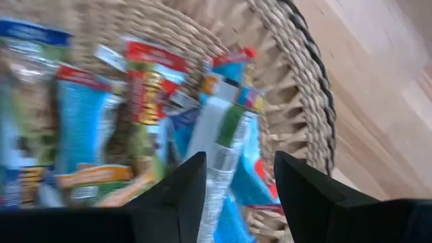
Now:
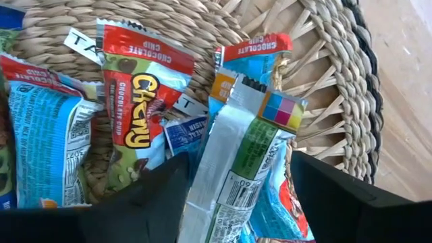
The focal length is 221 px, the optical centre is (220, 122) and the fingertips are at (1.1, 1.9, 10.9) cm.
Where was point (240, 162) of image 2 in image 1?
[222, 135]
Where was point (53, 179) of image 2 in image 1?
[87, 150]
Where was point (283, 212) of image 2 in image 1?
[257, 180]
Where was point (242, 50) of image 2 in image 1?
[224, 60]
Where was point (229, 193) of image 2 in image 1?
[214, 159]
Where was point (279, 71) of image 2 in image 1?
[247, 72]
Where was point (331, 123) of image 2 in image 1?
[295, 115]
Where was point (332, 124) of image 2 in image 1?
[295, 115]
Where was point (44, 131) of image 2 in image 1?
[83, 114]
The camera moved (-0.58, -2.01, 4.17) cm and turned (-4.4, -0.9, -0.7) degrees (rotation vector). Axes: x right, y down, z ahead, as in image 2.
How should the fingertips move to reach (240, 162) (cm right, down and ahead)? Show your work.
Same point in image 1: (222, 135)
Lens distortion: small
With the camera's turn undone = (222, 135) rotated by (4.4, 0.9, 0.7) degrees = (225, 118)
Shift in y = 118 - 162 = -44 px
Pixels from centre = 118 - 122 = -4 px
Depth = (focal length * move down - pixels from centre * move ahead) / shift = (221 * (-2.01) - (-4) * 4.17) / (-44) = (-444.21 - (-16.68)) / (-44) = -427.53 / (-44) = 9.7 cm
Right of the camera = (x - centre x) * depth / focal length = (240 - 220) * 9.7 / 221 = 0.9 cm
Down from the camera = (y - centre y) * depth / focal length = (162 - 122) * 9.7 / 221 = 1.8 cm
From the fingertips = (right, down, depth) - fingertips = (0.9, 1.8, 9.7) - (1.1, 1.9, 10.9) = (-0.2, -0.1, -1.2) cm
Between the fingers? yes
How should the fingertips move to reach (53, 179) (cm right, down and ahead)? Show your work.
Same point in image 1: (87, 150)
Lens distortion: small
With the camera's turn undone = (87, 150) rotated by (4.4, 0.9, 0.7) degrees = (92, 131)
Shift in y = 131 - 179 = -48 px
Pixels from centre = 131 - 122 = 9 px
Depth = (focal length * move down - pixels from centre * move ahead) / shift = (221 * (-2.01) - 9 * 4.17) / (-48) = (-444.21 - 37.53) / (-48) = -481.74 / (-48) = 10.0 cm
Right of the camera ~ -7.7 cm
Down from the camera ~ 2.7 cm
From the fingertips = (right, down, depth) - fingertips = (-7.7, 2.7, 10.0) - (1.1, 1.9, 10.9) = (-8.8, 0.8, -0.9) cm
Between the fingers? no
